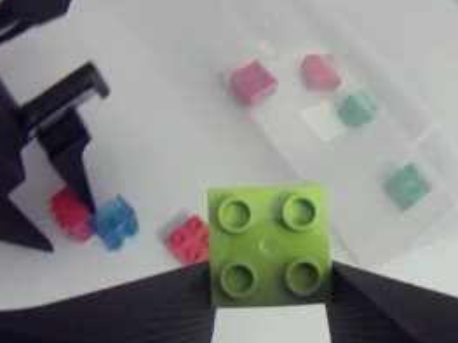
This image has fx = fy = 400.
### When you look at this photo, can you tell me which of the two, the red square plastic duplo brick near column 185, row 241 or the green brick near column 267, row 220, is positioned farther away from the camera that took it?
The red square plastic duplo brick

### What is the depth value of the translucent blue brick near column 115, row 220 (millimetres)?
258mm

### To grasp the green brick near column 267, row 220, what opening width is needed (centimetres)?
3cm

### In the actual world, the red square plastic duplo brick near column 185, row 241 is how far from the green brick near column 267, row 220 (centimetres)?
19cm

